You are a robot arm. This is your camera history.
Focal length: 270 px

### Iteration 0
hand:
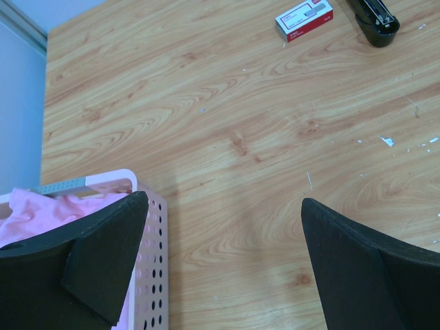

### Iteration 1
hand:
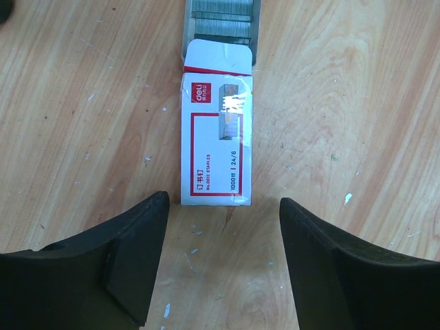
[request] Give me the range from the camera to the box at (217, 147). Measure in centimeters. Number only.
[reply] 13.9
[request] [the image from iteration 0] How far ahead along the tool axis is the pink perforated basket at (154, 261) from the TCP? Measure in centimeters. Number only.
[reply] 2.2
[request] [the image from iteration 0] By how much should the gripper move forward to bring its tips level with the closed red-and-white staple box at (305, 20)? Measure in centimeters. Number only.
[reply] 30.5
